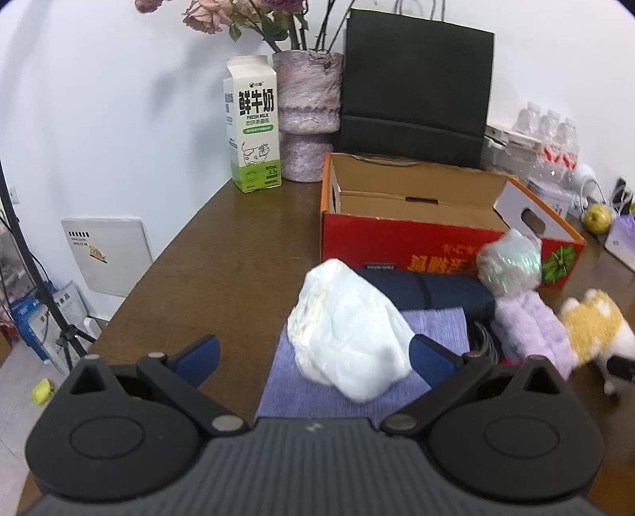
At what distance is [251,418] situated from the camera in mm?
175

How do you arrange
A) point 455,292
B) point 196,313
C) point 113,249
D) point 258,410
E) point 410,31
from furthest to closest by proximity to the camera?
point 113,249 → point 410,31 → point 196,313 → point 455,292 → point 258,410

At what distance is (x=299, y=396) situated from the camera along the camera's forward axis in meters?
0.185

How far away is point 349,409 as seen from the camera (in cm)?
17.2

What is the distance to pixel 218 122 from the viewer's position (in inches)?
22.76

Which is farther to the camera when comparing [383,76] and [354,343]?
[383,76]

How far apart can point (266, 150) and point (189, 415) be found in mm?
461

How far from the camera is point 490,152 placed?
43.8 centimetres

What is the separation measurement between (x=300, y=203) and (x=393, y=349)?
315 mm

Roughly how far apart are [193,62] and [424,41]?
18.62 inches

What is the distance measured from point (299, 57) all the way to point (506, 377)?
19.00 inches

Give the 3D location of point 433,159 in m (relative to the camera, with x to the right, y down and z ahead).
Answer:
(0.208, -0.184, 0.467)

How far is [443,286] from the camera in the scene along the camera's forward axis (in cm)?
23.1

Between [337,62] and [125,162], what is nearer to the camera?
[337,62]

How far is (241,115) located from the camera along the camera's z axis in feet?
1.336

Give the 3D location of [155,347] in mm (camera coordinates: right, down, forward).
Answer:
(-135, 71, 218)

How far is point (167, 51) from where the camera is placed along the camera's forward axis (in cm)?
47.8

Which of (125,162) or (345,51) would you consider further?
(125,162)

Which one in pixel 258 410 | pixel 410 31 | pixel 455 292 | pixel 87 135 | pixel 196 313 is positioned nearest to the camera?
pixel 258 410

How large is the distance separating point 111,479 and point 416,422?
6.7 cm

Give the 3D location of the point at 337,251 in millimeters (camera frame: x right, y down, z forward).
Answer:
(20, -12, 278)

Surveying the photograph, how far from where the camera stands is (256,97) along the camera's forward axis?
0.402 meters

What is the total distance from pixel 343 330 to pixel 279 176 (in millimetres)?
368
